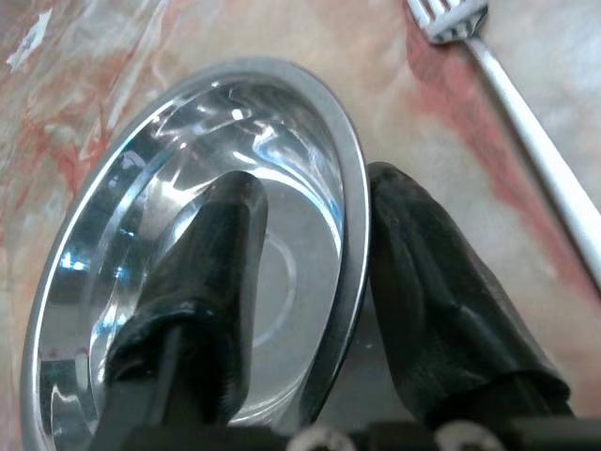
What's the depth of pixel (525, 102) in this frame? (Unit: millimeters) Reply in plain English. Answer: I'd estimate 111 millimetres.
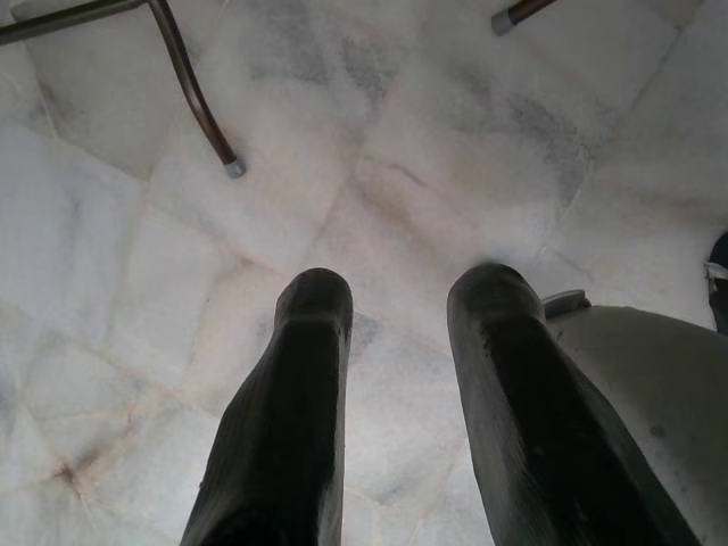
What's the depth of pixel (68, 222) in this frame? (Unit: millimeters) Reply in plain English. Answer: I'd estimate 708 millimetres.
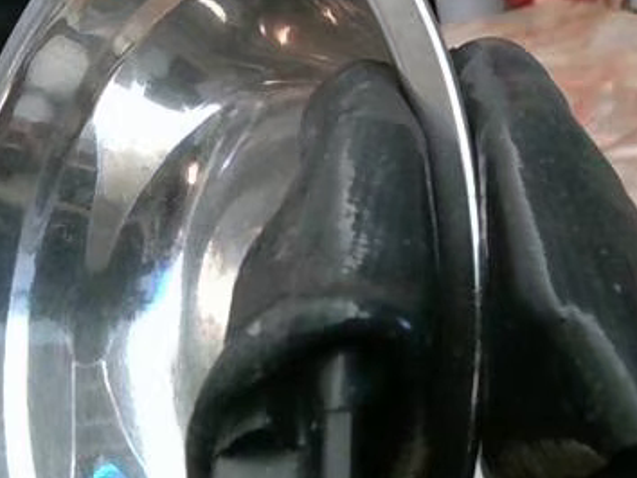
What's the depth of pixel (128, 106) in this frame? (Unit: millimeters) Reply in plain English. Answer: I'd estimate 176 millimetres.
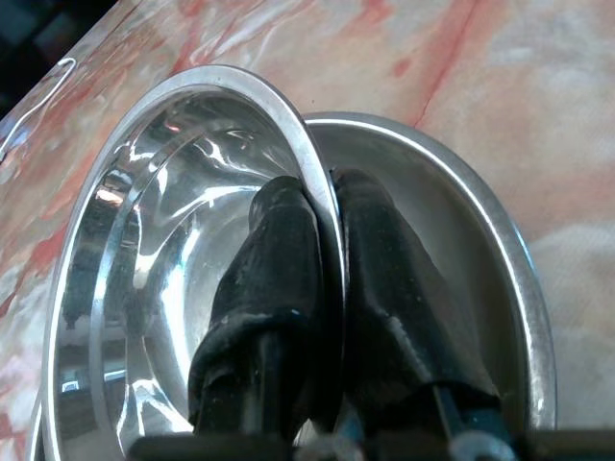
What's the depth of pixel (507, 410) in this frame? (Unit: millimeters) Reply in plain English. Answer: I'd estimate 88 millimetres.
